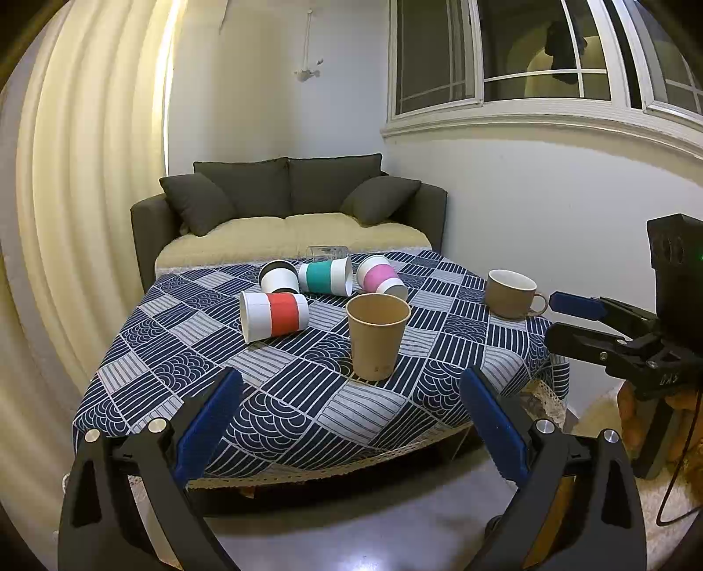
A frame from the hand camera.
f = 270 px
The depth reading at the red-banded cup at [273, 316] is 35.2 centimeters.
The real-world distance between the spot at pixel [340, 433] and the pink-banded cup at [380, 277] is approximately 27.7 centimeters.
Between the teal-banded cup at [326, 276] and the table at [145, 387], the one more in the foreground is the table.
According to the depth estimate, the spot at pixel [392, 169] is 154.9 centimeters from the camera.
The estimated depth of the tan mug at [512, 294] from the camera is 41.6 centimeters.
